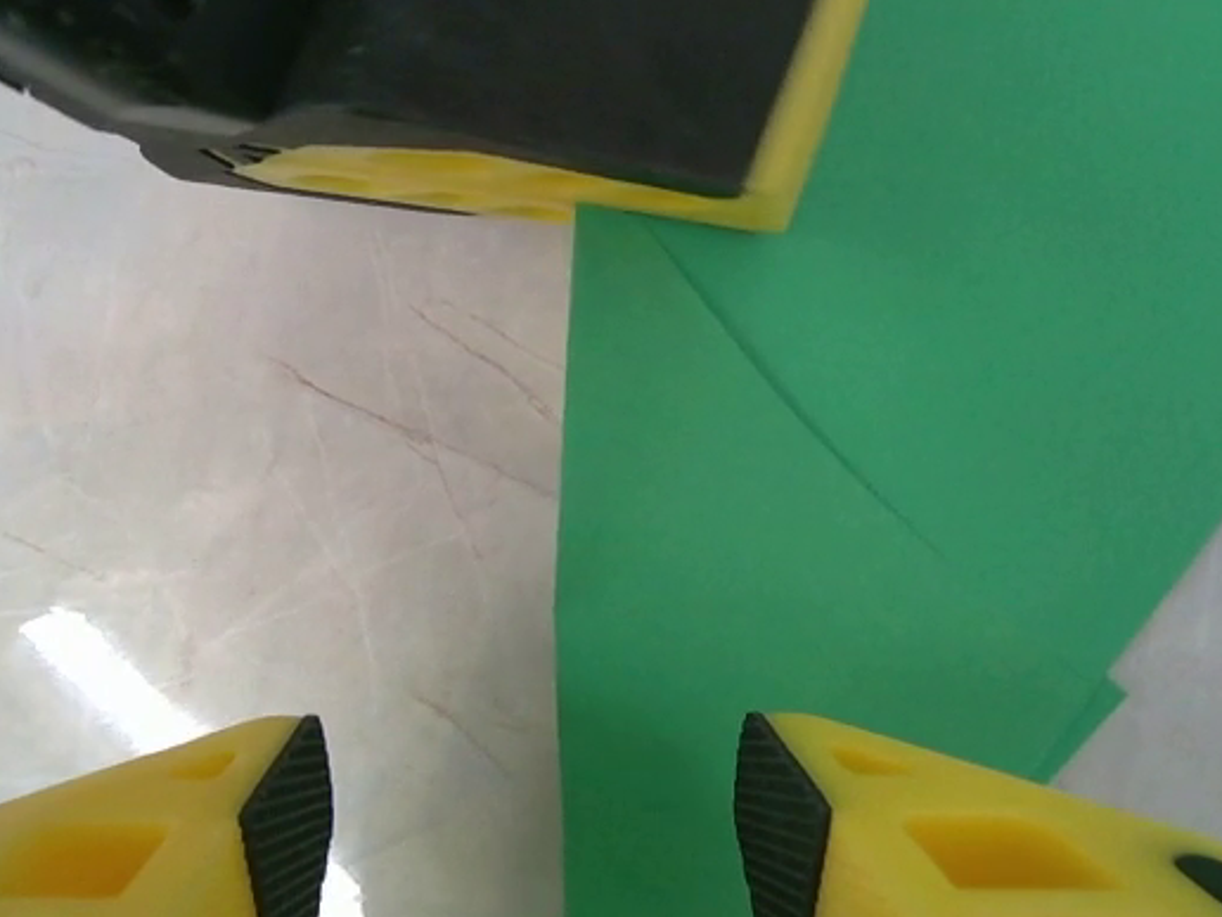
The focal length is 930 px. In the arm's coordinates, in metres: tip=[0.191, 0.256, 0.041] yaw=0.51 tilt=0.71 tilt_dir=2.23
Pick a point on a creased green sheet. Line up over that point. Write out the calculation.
Creased green sheet: at (910, 446)
Going straight down, the gripper lands at: (563, 733)
Error right in the image ≈ 0.048 m
Error up in the image ≈ 0.037 m
Image right, in the arm's axes = (cos(yaw), sin(yaw)) = (cos(0.51), sin(0.51)) = (0.873, 0.488)
Image up, in the arm's axes = (-sin(yaw), cos(yaw)) = (-0.488, 0.873)
Move = error right · image right + error up · image up = 0.048 · (0.873, 0.488) + 0.037 · (-0.488, 0.873) = (0.024, 0.056) m
Goal = tip + move = (0.191, 0.256) + (0.024, 0.056) = (0.215, 0.312) m
Distance to move = √(0.024² + 0.056²) = 0.061 m
Lined up already (within 0.02 m)? 0.061 ≥ 0.02, so no
